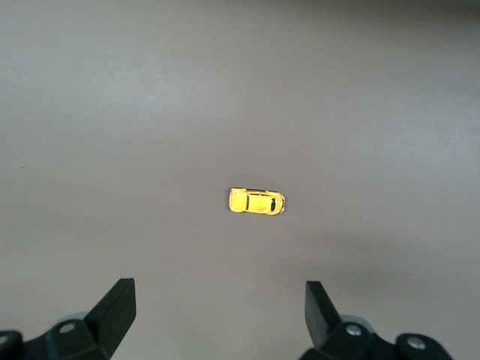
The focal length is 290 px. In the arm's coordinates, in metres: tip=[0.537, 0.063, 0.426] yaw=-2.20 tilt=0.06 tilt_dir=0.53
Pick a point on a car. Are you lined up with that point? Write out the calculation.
Car: pixel (256, 201)
Spot straight below the gripper: (245, 191)
Error right in the image ≈ 0.022 m
Error up in the image ≈ -0.017 m
Image right, in the arm's axes = (cos(yaw), sin(yaw)) = (cos(-2.20), sin(-2.20)) = (-0.589, -0.808)
Image up, in the arm's axes = (-sin(yaw), cos(yaw)) = (0.808, -0.589)
Move = error right × image right + error up × image up = 0.022 × (-0.589, -0.808) + (-0.017) × (0.808, -0.589) = (-0.027, -0.008) m
New position = tip + move = (0.537, 0.063) + (-0.027, -0.008) = (0.510, 0.055) m
Distance to move = √((-0.027)² + (-0.008)²) = 0.028 m
Lined up (within 0.02 m)? 0.028 ≥ 0.02, so no
